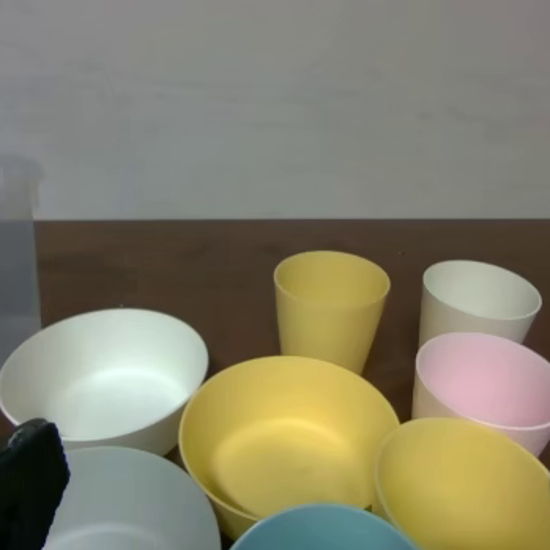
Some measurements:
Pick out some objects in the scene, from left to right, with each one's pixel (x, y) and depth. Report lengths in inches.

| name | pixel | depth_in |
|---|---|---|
| yellow bowl | [263, 437] | 12.9 |
| yellow cup | [330, 304] | 15.0 |
| white cup | [459, 295] | 14.8 |

